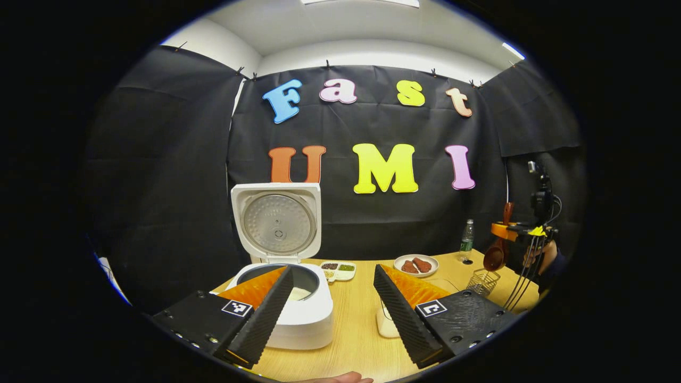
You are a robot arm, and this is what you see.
| the point at 268,248 distance to camera | 43 centimetres |
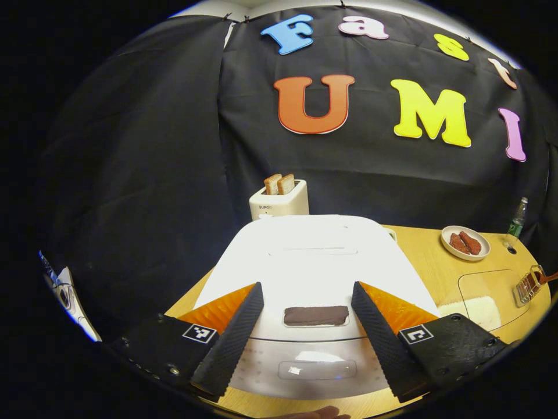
| the point at 234,219 distance to camera | 96 centimetres |
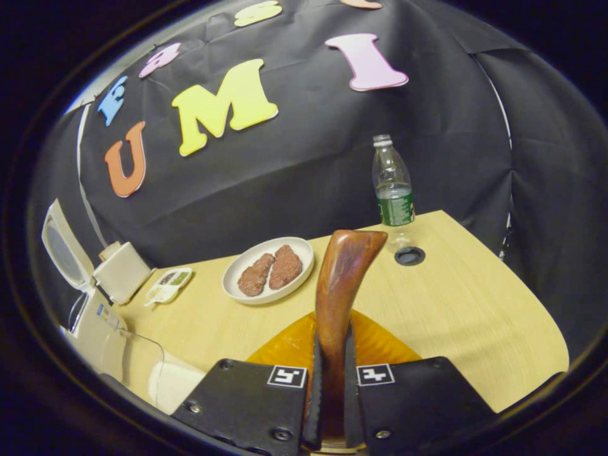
| the small white compartment tray seen at 169,284 distance to camera | 49 centimetres |
